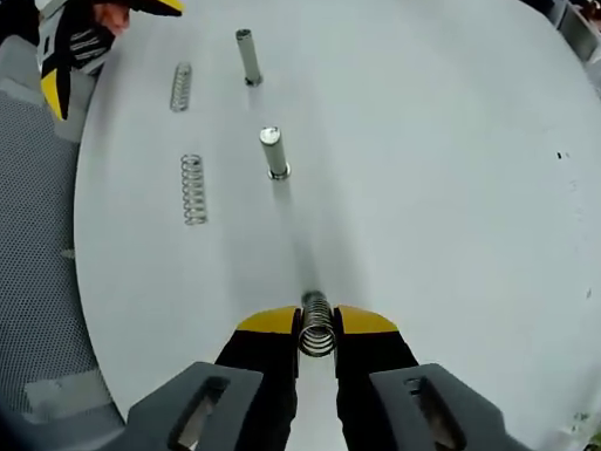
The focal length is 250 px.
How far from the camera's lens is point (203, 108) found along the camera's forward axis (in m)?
0.187

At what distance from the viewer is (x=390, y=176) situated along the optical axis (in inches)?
6.94

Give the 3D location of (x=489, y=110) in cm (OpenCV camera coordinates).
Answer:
(20.4, -11.8, 18.8)

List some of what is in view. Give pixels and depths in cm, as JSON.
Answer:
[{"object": "held spring", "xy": [318, 323], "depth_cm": 11.4}]

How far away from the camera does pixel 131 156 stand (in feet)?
0.594

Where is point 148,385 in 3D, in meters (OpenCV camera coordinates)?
(-0.131, 0.143, 0.151)

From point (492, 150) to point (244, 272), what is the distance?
0.815 feet

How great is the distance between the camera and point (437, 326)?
158mm

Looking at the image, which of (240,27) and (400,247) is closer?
(400,247)

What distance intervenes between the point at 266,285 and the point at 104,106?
0.265m

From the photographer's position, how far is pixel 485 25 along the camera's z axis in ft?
0.714

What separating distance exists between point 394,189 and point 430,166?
4.1 centimetres

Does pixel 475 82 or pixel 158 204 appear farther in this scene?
pixel 475 82

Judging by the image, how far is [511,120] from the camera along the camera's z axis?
18.8 cm

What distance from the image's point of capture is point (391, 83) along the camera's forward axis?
0.624 ft

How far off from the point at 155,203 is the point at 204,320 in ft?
0.322

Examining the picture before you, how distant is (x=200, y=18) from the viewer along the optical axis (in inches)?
8.25
